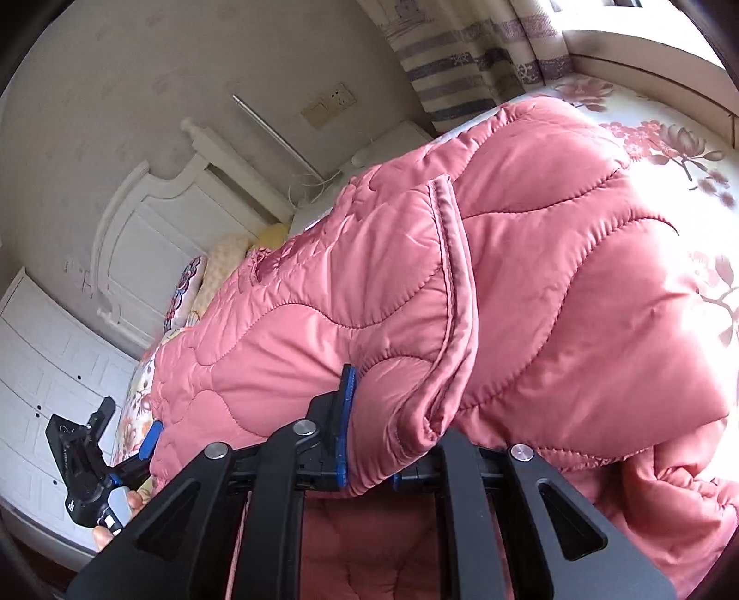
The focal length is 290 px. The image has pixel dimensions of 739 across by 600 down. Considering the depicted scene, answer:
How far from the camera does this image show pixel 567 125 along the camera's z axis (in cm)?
9.0

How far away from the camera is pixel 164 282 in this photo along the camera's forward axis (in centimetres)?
114.9

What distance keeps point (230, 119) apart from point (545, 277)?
1046 millimetres

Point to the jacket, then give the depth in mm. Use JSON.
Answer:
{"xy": [416, 323], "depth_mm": 93}

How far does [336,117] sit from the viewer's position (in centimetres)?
78.5

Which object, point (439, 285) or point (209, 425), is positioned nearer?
point (439, 285)

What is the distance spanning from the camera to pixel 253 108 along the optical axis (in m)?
0.72

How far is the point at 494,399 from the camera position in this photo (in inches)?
3.16

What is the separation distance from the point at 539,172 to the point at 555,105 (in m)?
0.07

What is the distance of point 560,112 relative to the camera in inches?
3.86

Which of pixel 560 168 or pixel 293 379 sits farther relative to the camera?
pixel 293 379

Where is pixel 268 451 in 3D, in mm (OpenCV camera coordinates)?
(-27, 38, 65)

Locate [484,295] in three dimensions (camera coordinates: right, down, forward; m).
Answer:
(0.037, -0.004, 0.090)

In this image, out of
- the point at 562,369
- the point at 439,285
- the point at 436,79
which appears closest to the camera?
the point at 562,369

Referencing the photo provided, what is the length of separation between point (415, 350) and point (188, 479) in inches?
3.00

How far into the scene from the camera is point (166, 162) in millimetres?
775

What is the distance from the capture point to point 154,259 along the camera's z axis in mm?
1053
